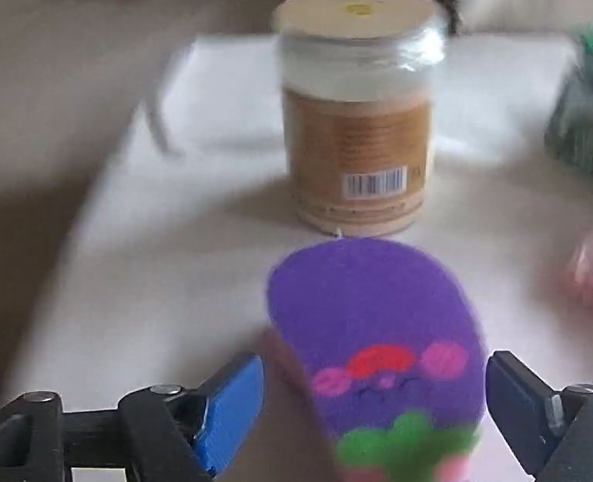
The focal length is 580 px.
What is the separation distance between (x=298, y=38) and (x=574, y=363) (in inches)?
6.83

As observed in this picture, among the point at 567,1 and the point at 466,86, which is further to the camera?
the point at 567,1

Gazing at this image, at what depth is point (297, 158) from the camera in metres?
0.265

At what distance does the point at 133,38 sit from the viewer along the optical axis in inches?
26.36

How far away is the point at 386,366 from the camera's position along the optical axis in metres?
0.173

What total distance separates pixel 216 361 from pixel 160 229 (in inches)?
3.61

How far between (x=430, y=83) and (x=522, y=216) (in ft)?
0.295

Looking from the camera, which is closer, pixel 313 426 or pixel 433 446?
pixel 433 446

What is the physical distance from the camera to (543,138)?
328 mm

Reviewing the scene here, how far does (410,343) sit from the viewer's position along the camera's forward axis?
178mm

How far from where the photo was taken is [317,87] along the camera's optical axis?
0.236 m

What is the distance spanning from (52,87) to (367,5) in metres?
0.479

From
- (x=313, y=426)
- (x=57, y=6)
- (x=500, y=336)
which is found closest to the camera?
(x=313, y=426)

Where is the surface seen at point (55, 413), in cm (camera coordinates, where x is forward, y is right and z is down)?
(8.9, -4.2, 2.9)

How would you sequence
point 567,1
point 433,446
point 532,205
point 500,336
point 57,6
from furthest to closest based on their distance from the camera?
point 57,6 → point 567,1 → point 532,205 → point 500,336 → point 433,446

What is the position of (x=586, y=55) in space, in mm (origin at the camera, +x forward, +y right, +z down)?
(247, 141, -92)

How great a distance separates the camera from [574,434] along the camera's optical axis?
0.078 metres

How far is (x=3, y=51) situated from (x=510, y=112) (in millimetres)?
687

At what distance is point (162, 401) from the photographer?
3.83 inches

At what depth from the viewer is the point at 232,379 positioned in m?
0.116

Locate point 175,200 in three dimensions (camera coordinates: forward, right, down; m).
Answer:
(0.308, -0.066, -0.021)

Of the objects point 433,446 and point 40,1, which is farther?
point 40,1

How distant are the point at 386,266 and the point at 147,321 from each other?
4.25 inches
